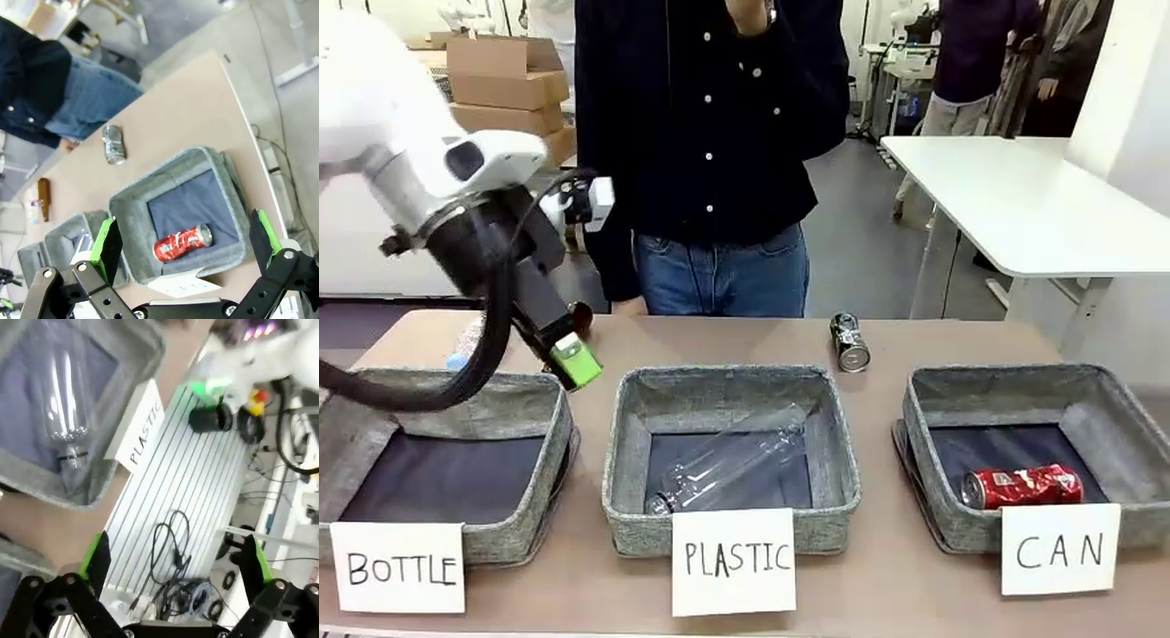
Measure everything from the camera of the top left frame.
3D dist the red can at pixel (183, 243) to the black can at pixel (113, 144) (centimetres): 33.7
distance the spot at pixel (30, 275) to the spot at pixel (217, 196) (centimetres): 90.9
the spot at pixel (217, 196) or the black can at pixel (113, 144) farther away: black can at pixel (113, 144)
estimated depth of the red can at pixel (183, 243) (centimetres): 44.3
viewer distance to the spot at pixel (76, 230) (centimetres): 71.0
